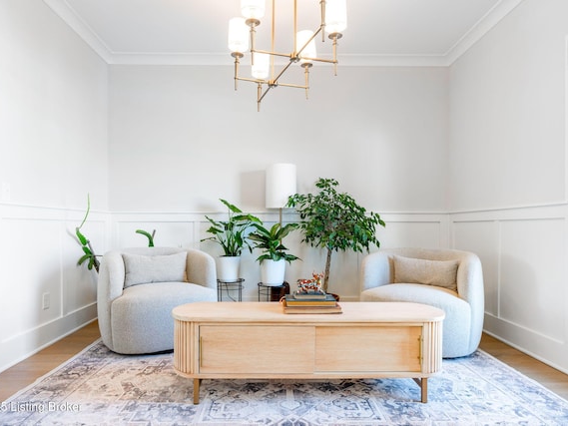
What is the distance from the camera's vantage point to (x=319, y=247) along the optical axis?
4303mm

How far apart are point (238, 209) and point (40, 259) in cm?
182

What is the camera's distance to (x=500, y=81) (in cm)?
332

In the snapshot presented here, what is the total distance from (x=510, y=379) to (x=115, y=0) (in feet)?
13.1

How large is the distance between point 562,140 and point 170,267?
303 centimetres

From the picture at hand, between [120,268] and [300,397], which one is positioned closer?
[300,397]

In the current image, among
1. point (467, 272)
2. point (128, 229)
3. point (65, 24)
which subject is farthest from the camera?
point (128, 229)

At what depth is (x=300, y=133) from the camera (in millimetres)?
4345

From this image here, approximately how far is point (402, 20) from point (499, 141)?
1.37m

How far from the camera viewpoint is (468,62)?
389 cm

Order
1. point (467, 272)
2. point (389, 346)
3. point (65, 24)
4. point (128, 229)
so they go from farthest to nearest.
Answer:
point (128, 229) → point (65, 24) → point (467, 272) → point (389, 346)

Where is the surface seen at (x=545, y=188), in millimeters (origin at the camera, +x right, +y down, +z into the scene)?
(1858, -177, 2759)

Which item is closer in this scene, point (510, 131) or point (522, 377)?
point (522, 377)

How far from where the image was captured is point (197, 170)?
431cm

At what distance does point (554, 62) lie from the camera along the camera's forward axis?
2.67m

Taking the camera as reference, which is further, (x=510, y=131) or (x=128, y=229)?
(x=128, y=229)

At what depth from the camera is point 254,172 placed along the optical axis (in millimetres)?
4318

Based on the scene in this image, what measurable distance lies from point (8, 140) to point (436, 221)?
3.96 meters

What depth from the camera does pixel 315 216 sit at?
389 centimetres

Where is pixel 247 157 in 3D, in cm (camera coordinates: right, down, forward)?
(-41, -62, 433)

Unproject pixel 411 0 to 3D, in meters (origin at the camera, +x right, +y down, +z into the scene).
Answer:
(1.05, -1.74, 3.19)

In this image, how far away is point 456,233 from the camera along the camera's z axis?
4138 mm

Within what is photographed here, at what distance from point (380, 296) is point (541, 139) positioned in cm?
163
